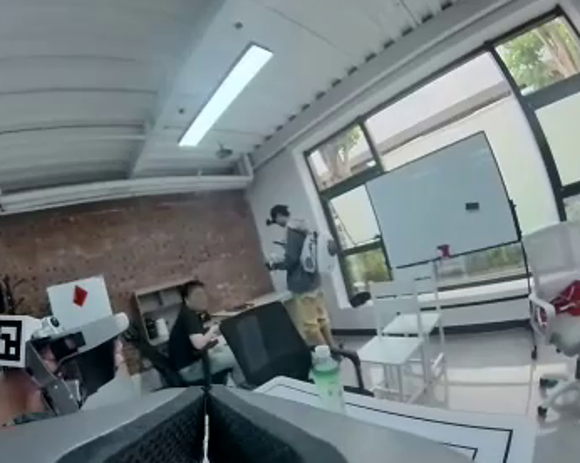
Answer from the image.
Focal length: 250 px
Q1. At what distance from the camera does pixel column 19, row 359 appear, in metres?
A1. Approximately 0.15 m.

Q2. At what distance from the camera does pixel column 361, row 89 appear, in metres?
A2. Approximately 2.71 m.

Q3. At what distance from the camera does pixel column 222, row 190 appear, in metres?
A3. Approximately 3.86 m.

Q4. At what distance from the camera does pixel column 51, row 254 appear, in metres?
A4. Approximately 1.89 m.

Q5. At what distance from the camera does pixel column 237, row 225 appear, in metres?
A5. Approximately 3.86 m.

